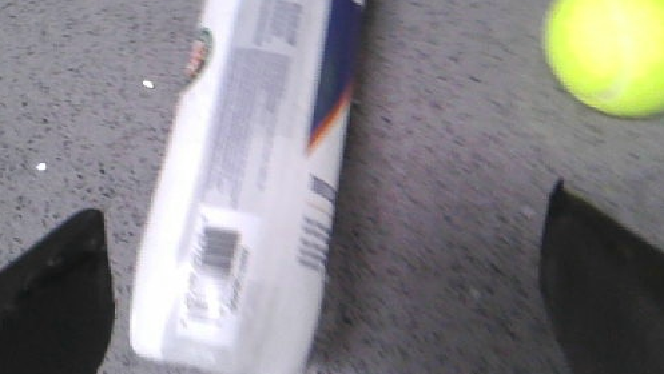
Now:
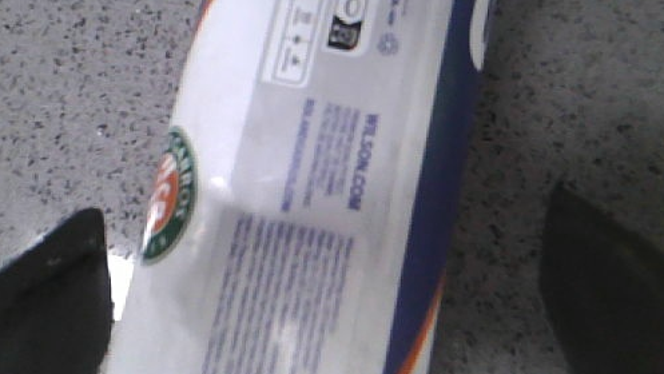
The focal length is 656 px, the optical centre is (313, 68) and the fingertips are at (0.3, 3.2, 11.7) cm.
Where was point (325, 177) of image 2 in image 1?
[276, 30]
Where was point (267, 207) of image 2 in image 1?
[248, 43]
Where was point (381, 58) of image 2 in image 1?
out of view
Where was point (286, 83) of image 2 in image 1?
out of view
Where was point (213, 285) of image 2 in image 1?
[221, 80]
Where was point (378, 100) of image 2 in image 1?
out of view
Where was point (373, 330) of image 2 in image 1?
[303, 99]
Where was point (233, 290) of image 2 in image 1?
[231, 80]
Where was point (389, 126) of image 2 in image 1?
[307, 9]
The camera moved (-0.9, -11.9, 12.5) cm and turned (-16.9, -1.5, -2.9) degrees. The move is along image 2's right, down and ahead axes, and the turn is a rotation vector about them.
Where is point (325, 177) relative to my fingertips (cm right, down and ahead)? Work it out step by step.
Same point in image 1: (276, 30)
Lens distortion: small
Without the rotation = (276, 30) rotated by (16.9, 1.5, 2.9) degrees = (299, -175)
Parallax in y = -175 - 177 = -352 px
Pixels from centre = -175 - 68 = -243 px
Depth = (focal length * move down - pixels from centre * move ahead) / parallax = (656 * (-11.9) - (-243) * 12.5) / (-352) = (-7806.4 - (-3037.5)) / (-352) = -4768.9 / (-352) = 13.5 cm
Right of the camera = (x - centre x) * depth / focal length = (325 - 313) * 13.5 / 656 = 0.2 cm
Down from the camera = (y - centre y) * depth / focal length = (177 - 68) * 13.5 / 656 = 2.2 cm
From the fingertips = (right, down, depth) - fingertips = (0.2, 2.2, 13.5) - (0.3, 3.2, 11.7) = (-0.1, -1.0, 1.8) cm
Would closing now pinch that exact spot? no
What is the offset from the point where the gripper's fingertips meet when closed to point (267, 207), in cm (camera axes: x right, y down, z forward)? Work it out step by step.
Same point in image 1: (248, 43)
Lens distortion: small
Without the rotation = (248, 43) rotated by (16.9, 1.5, 2.9) degrees = (269, -162)
Parallax in y = -162 - 207 = -369 px
Pixels from centre = -162 - 68 = -230 px
Depth = (focal length * move down - pixels from centre * move ahead) / parallax = (656 * (-11.9) - (-230) * 12.5) / (-369) = (-7806.4 - (-2875)) / (-369) = -4931.4 / (-369) = 13.4 cm
Right of the camera = (x - centre x) * depth / focal length = (267 - 313) * 13.4 / 656 = -0.9 cm
Down from the camera = (y - centre y) * depth / focal length = (207 - 68) * 13.4 / 656 = 2.8 cm
From the fingertips = (right, down, depth) - fingertips = (-0.9, 2.8, 13.4) - (0.3, 3.2, 11.7) = (-1.2, -0.4, 1.7) cm
Would closing now pinch that exact spot? no
